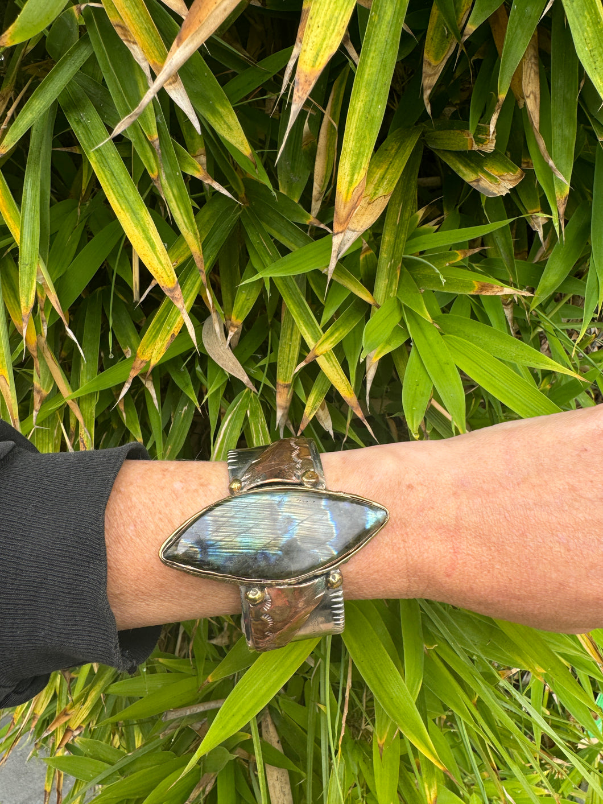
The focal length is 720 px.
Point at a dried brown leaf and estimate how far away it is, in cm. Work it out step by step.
Position in the image: (222, 350)
Endpoints: (205, 319), (252, 390)
Size in pixels = sqrt((252 - 205)^2 + (390 - 319)^2) = 85 px
Physical size: about 4.1 cm
Depth = focal length * physical size / size in pixels = 720 * 4.1 / 85 = 34.7 cm
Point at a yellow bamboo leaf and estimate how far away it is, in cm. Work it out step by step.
Position in the image: (122, 194)
Endpoints: (68, 87), (194, 341)
Size in pixels = sqrt((194 - 68)^2 + (341 - 87)^2) = 284 px
Physical size: about 12.0 cm
Depth = focal length * physical size / size in pixels = 720 * 12.0 / 284 = 30.4 cm
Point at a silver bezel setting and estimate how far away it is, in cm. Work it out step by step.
Position in the image: (264, 580)
Endpoints: (159, 556), (387, 519)
Size in pixels = sqrt((387 - 159)^2 + (556 - 519)^2) = 231 px
Physical size: about 8.3 cm
Depth = focal length * physical size / size in pixels = 720 * 8.3 / 231 = 25.9 cm
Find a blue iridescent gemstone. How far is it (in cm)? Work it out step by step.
Position in the image: (274, 535)
Endpoints: (160, 552), (387, 517)
Size in pixels = sqrt((387 - 160)^2 + (552 - 517)^2) = 230 px
Physical size: about 8.2 cm
Depth = focal length * physical size / size in pixels = 720 * 8.2 / 230 = 25.7 cm
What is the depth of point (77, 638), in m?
0.25
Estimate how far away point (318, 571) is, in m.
0.26
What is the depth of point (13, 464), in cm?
26.1
